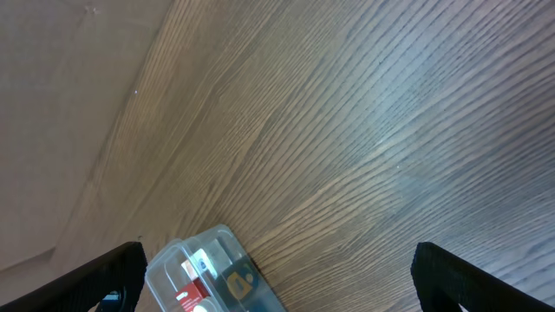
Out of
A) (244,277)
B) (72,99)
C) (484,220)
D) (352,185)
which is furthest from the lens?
(72,99)

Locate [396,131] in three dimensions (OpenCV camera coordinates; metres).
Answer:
(0.135, -0.026, 0.311)

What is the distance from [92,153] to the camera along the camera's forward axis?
2.076 feet

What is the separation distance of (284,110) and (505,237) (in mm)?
278

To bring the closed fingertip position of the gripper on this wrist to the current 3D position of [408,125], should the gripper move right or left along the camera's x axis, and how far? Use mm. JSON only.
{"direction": "right", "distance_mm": 145}

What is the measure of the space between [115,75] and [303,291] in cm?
48.3

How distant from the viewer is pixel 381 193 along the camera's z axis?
33.2 centimetres

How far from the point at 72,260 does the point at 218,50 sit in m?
0.82

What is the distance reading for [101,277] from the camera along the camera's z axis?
0.07 metres

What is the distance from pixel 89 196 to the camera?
0.70 meters

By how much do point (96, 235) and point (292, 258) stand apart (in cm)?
58.0

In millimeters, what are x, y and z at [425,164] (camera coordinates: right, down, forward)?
(162, 10, 302)

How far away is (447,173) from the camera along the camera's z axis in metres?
0.29

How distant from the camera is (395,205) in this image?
0.33 metres

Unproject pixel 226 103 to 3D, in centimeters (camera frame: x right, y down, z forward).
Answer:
(-7.3, -7.8, 42.7)

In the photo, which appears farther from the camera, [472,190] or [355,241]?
[355,241]

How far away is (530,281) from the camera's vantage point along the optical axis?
0.27m

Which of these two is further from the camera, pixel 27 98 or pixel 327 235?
pixel 27 98

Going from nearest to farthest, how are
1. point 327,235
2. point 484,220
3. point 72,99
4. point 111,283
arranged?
1. point 111,283
2. point 484,220
3. point 327,235
4. point 72,99

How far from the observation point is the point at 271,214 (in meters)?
0.42

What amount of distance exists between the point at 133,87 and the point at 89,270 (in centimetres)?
53.9

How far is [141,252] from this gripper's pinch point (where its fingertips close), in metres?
0.04

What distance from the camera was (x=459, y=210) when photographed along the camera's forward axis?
0.29m

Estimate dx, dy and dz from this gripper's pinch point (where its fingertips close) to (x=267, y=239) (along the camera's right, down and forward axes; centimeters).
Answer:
(-1.1, 9.6, 33.9)

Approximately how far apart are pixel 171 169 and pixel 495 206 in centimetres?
48.0

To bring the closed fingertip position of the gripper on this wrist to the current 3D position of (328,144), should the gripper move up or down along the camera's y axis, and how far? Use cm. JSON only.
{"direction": "up", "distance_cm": 4.8}

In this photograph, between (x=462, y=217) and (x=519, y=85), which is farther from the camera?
(x=462, y=217)
